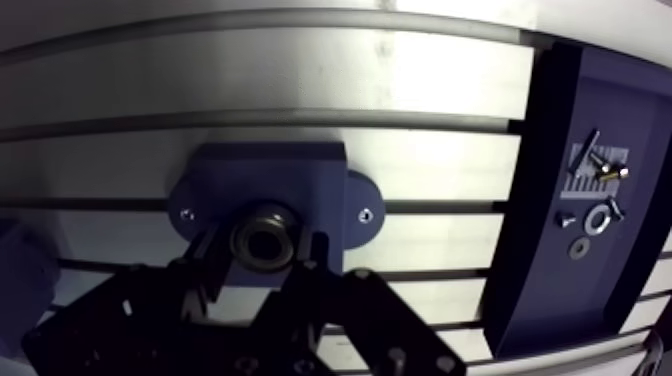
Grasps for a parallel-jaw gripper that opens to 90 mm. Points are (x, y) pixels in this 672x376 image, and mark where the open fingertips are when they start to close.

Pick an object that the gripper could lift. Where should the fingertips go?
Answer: [[598, 225], [624, 190]]

